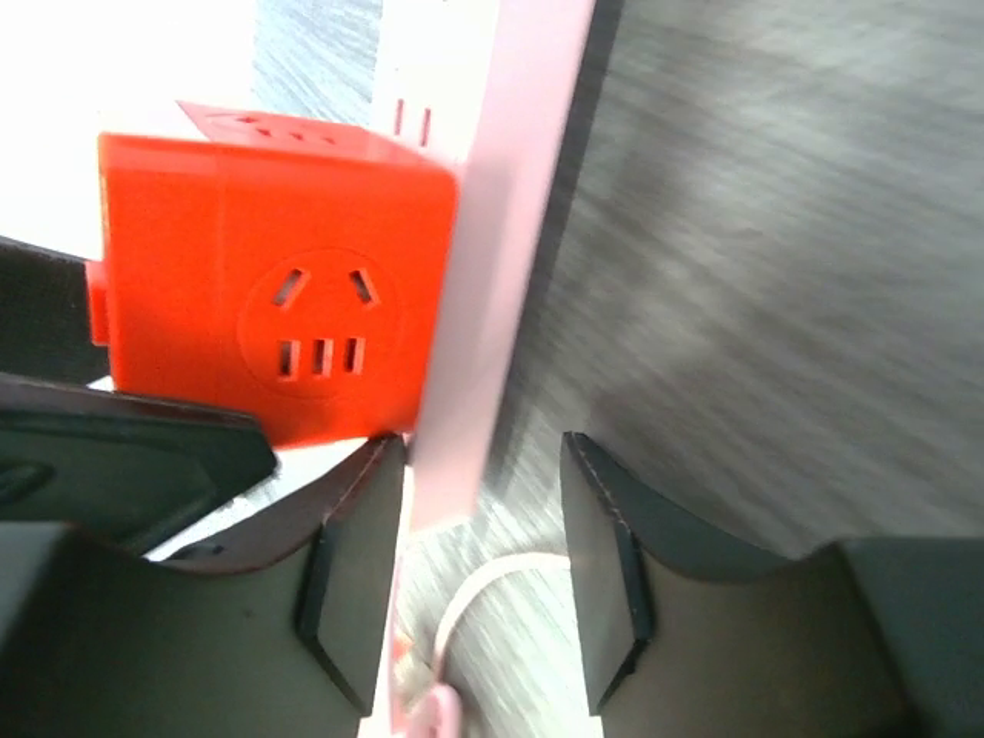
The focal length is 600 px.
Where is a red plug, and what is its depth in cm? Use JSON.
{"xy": [265, 285], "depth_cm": 10.3}
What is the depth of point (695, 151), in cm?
11.6
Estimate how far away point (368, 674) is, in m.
0.103
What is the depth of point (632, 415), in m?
0.135
